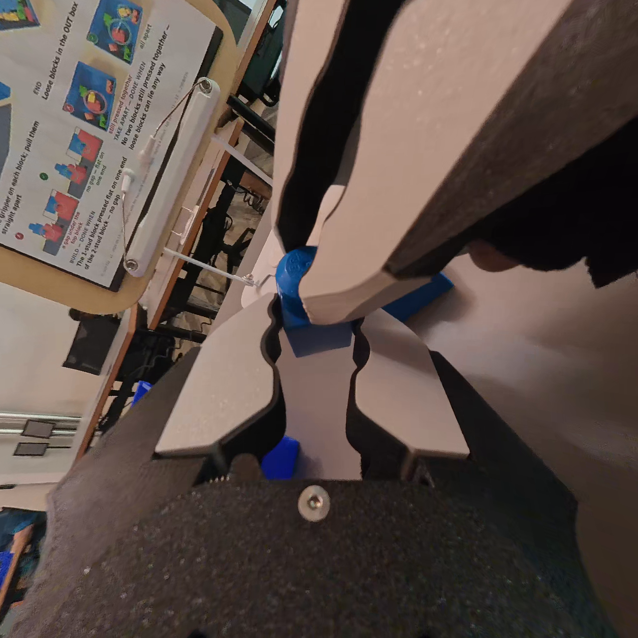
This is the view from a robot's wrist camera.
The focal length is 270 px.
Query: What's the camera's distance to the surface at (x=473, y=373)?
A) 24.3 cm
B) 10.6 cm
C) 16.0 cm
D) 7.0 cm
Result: C
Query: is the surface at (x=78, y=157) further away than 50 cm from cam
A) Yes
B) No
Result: B
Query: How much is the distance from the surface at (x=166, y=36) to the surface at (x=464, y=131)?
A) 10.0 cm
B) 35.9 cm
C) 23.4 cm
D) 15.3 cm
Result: B
